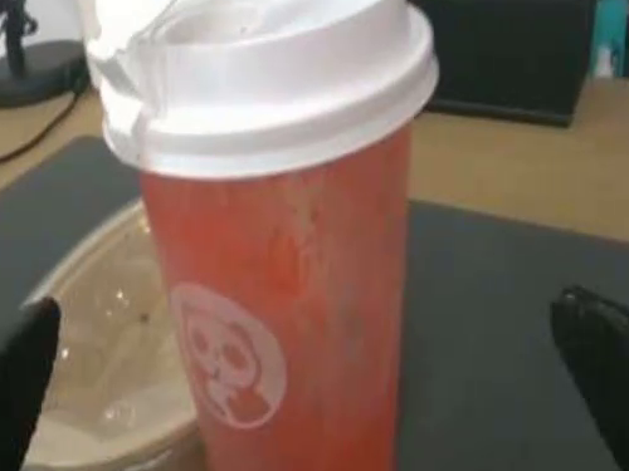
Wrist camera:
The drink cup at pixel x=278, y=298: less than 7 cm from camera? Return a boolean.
false
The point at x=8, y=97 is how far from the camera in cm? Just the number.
72.7
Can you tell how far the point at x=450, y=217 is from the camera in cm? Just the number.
46.4
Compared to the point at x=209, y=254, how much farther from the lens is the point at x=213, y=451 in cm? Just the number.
4.4
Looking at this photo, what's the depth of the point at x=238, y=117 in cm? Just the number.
12.7
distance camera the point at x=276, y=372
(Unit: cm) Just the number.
15.7
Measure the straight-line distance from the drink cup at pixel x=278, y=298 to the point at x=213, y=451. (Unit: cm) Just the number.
6.0
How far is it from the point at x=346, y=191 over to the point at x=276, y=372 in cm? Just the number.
4.2
